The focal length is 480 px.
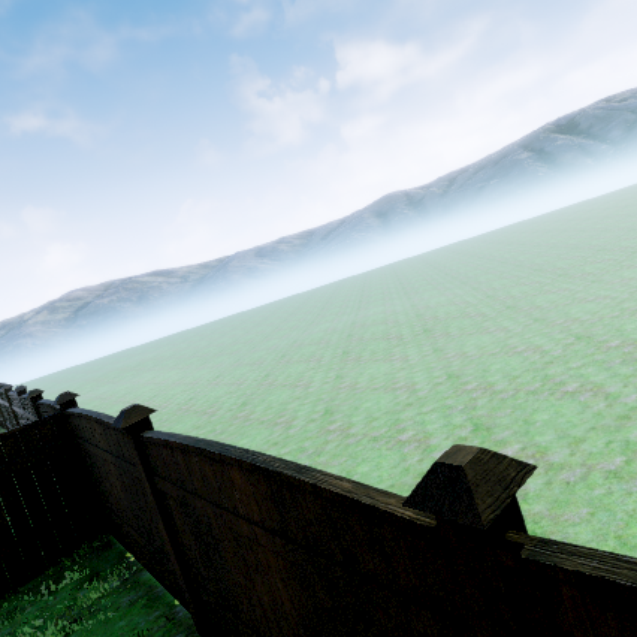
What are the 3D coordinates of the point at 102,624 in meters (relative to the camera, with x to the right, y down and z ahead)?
(-2.30, 3.25, 5.65)

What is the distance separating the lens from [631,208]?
89.1ft

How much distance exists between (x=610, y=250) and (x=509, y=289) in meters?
4.57

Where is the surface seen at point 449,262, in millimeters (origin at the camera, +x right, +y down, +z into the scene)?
(8869, -3835, 31619)

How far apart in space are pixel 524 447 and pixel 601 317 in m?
5.26

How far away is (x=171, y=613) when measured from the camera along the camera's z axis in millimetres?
5373

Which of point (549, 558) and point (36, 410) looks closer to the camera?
point (549, 558)

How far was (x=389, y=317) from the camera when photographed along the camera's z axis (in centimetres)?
1815

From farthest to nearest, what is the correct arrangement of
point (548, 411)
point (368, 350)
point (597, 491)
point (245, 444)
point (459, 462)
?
point (368, 350) → point (245, 444) → point (548, 411) → point (597, 491) → point (459, 462)

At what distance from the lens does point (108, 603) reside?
6.01 meters

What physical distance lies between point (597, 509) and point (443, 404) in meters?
3.68

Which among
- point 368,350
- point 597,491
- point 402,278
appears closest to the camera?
point 597,491

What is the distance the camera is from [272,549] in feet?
9.59

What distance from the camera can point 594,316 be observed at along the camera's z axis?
992 centimetres

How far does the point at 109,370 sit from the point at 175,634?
33197 millimetres

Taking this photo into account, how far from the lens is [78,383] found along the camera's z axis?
108ft

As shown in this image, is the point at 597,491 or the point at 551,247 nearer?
the point at 597,491

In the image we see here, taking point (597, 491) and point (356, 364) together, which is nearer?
point (597, 491)

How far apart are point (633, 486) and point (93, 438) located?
6112mm

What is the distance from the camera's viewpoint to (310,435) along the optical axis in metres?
8.85

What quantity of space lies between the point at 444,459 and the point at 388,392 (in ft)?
26.8

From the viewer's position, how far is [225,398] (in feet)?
46.0

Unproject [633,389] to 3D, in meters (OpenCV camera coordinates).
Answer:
(4.23, 0.94, 6.29)
